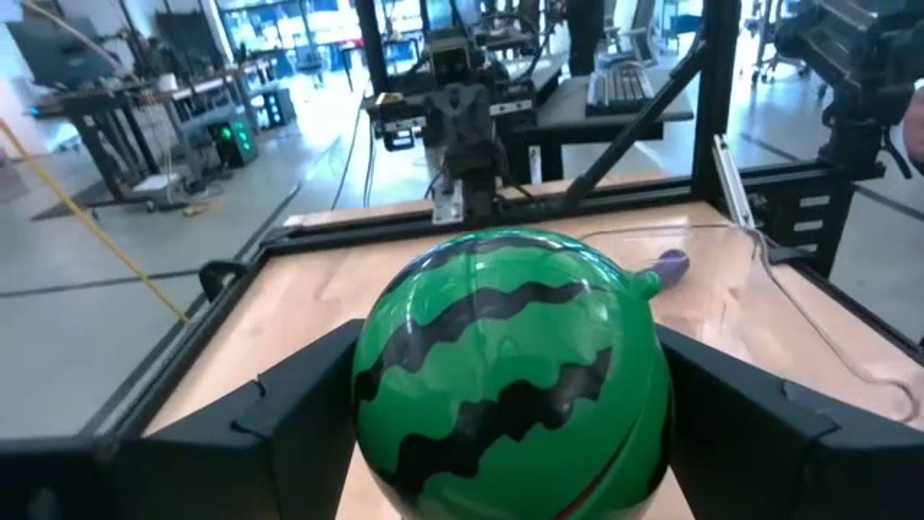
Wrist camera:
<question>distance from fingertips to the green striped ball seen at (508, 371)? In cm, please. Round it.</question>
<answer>4</answer>
